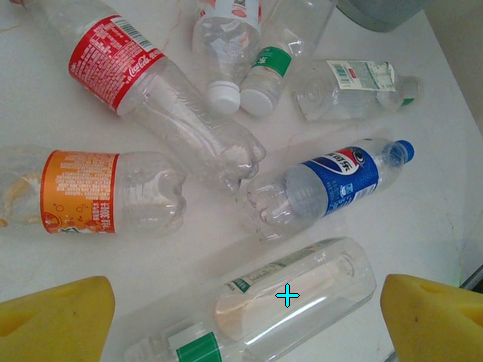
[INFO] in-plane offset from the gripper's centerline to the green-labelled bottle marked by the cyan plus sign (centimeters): 3.3 to the right, then 10.8 down
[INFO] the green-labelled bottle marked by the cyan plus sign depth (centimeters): 22.9
